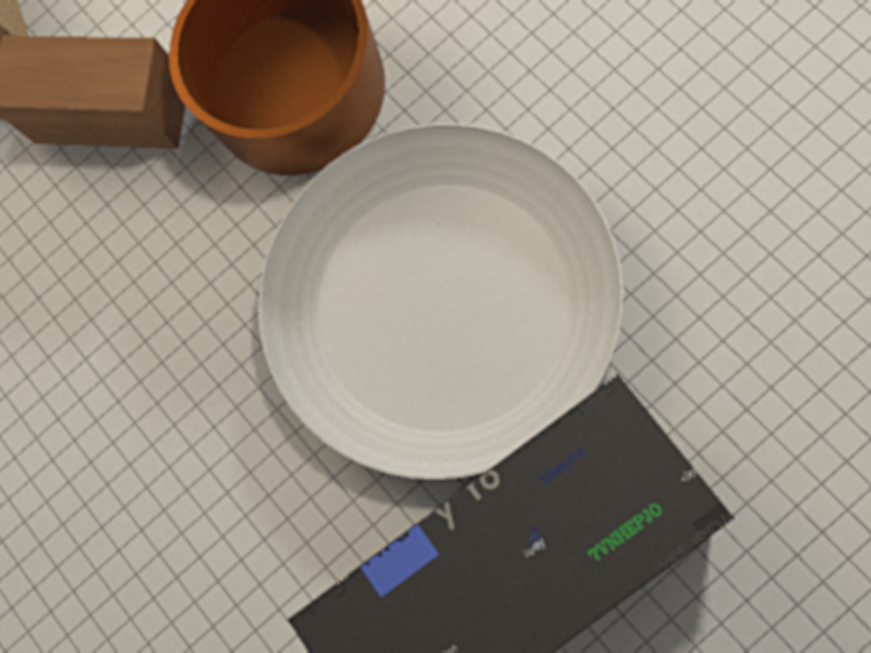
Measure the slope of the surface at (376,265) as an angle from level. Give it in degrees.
0°
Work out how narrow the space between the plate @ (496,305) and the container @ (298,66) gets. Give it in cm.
0.8cm
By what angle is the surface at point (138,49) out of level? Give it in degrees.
0°
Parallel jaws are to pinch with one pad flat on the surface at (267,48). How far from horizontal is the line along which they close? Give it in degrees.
90°
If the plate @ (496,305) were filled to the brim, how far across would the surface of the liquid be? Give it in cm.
17.0cm
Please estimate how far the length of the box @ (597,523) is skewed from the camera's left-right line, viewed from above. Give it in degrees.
36°
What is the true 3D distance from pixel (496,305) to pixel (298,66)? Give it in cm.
16.8cm
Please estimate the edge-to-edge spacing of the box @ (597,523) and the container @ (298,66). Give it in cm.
18.0cm
